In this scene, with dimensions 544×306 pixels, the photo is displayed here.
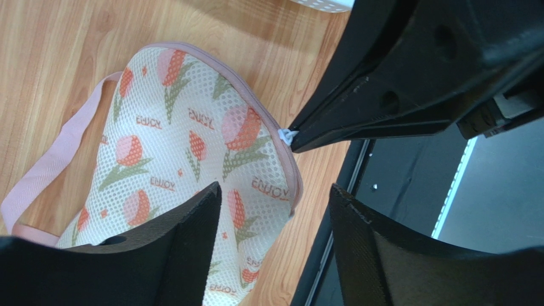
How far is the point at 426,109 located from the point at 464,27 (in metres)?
0.071

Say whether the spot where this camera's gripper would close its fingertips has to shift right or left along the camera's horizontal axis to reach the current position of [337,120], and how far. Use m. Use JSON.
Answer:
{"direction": "right", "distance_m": 0.027}

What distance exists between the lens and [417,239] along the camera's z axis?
80 millimetres

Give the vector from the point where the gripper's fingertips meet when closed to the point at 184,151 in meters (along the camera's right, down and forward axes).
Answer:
(-0.062, -0.022, 0.040)

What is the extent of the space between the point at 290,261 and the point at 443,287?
0.277m

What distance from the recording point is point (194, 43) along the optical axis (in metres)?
0.257

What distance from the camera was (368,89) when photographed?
0.320 ft

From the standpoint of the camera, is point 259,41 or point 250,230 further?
point 259,41

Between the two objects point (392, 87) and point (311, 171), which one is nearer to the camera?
point (392, 87)

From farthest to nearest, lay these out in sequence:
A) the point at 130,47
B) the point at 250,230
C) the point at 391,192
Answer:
the point at 391,192 > the point at 130,47 > the point at 250,230

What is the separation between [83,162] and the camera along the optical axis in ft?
0.830

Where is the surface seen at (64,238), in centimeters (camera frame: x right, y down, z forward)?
(-18.8, 7.3, 24.3)

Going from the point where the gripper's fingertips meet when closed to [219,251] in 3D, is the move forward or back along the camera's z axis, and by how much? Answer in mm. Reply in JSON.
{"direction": "forward", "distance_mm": 49}

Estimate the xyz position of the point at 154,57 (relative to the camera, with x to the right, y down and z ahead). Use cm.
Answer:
(-7.9, -6.4, 17.7)

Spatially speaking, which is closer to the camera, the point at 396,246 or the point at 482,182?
the point at 396,246

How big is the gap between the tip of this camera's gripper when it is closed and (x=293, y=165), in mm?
17

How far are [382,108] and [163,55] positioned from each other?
14.0 centimetres

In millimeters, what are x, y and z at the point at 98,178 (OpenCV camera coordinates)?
(-139, 18, 215)

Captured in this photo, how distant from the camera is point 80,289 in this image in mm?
49

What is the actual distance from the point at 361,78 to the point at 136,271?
0.092 meters

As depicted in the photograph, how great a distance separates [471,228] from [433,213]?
0.066 metres

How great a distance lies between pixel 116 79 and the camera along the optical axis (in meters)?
0.247

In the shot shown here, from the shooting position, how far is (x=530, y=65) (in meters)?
0.060

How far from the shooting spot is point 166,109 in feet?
0.600

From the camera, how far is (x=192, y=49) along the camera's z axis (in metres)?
0.168

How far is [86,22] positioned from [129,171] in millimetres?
140

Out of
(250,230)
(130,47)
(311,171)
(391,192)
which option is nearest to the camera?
(250,230)
